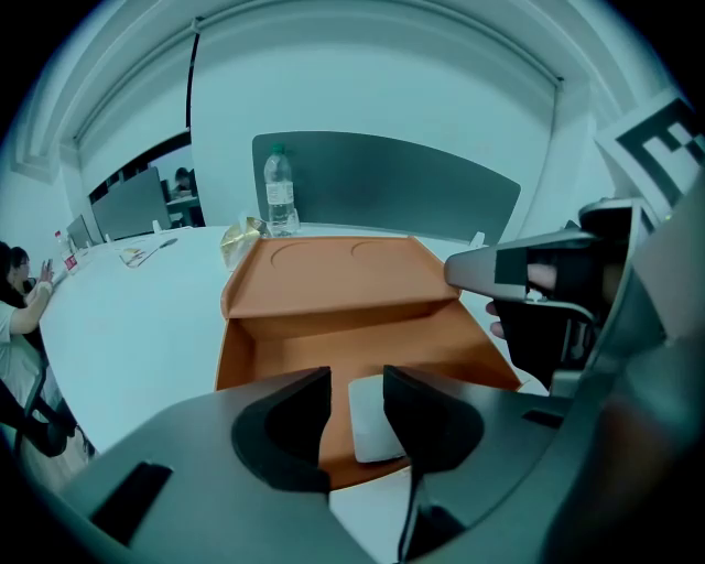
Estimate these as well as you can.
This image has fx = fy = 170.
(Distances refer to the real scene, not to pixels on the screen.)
line length the spot at pixel (238, 375) to the spot at pixel (282, 253):
15.5cm
camera depth of the spot at pixel (299, 217):
47.1cm
the spot at pixel (394, 202) depth:
44.6cm
depth to the spot at pixel (238, 375):
12.3cm
depth reading for the spot at pixel (258, 315):
13.4cm
